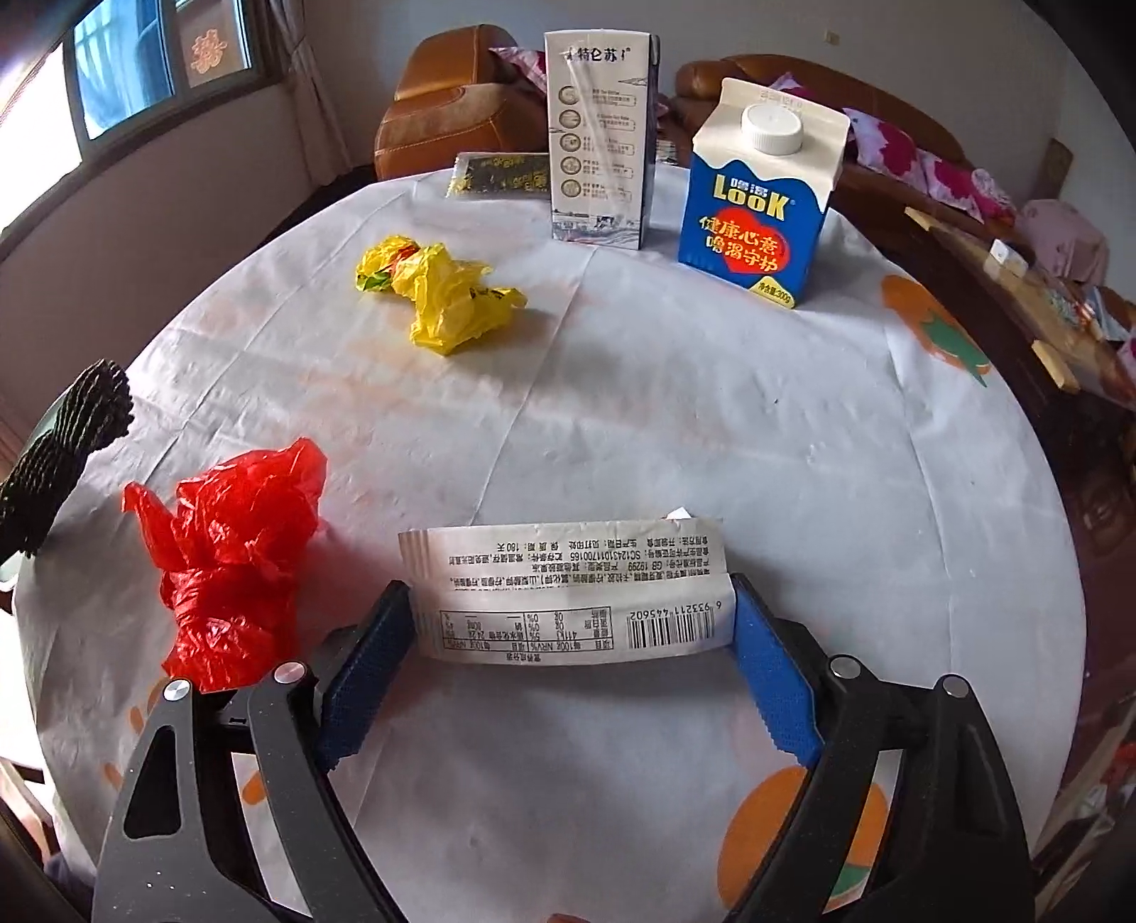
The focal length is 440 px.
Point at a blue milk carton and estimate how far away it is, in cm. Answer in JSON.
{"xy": [760, 199], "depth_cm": 16.9}
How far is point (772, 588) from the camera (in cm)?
11.7
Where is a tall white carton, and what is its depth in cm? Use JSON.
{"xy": [601, 143], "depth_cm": 18.3}
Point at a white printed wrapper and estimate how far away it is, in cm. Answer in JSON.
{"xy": [561, 561], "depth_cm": 10.5}
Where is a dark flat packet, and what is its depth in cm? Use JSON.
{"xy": [498, 175], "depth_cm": 26.4}
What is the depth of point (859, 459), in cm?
14.2
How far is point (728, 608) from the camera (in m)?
0.101
